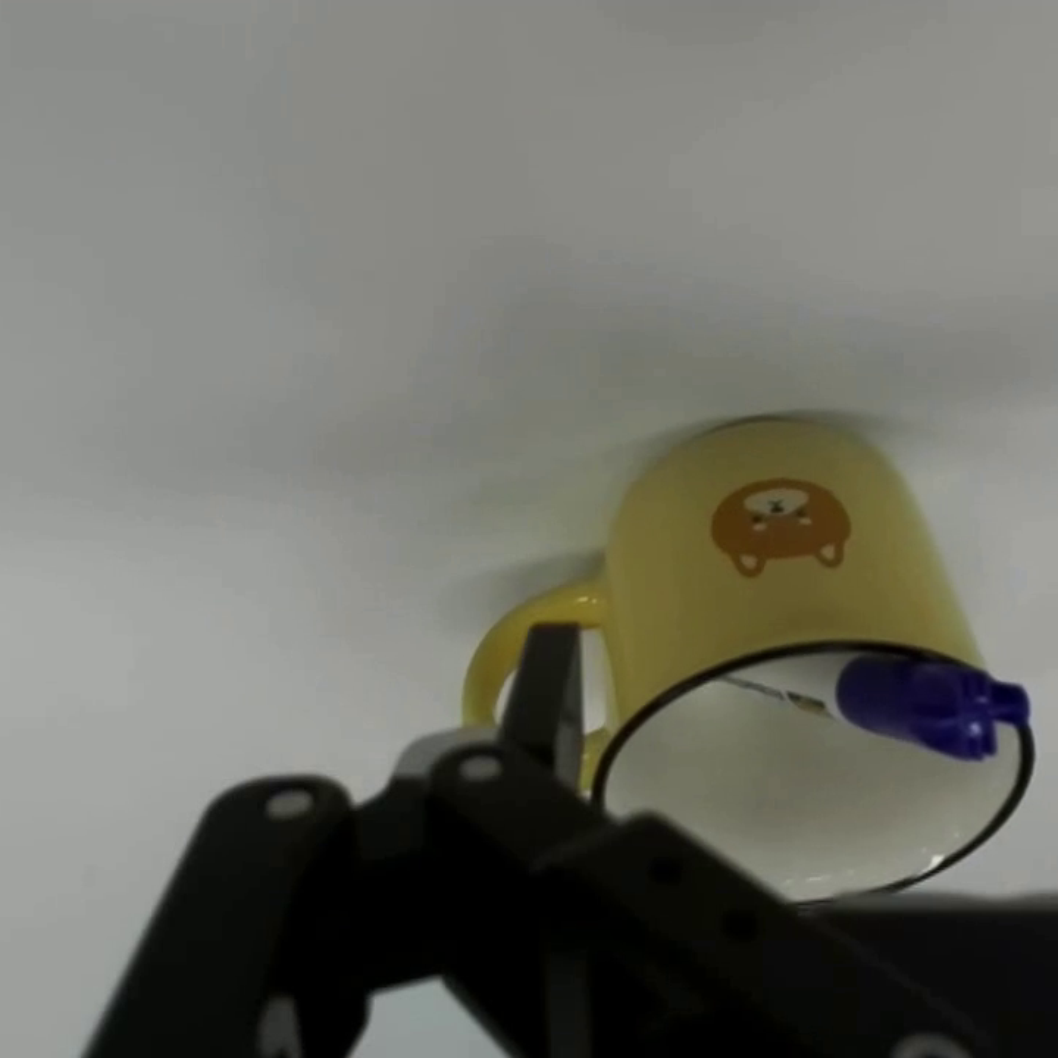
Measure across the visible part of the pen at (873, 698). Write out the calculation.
Actual span ≈ 1.6 cm
Endpoints: (864, 730), (888, 654)
Span in the image = sqrt((888 - 864)^2 + (730 - 654)^2) = 80 px
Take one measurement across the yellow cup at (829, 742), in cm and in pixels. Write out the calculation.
Actual span ≈ 11.4 cm
Endpoints: (612, 527), (950, 862)
Span in the image = sqrt((950 - 612)^2 + (862 - 527)^2) = 476 px
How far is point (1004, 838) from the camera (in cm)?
40.9
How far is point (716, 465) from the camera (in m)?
0.26
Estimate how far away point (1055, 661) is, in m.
0.34
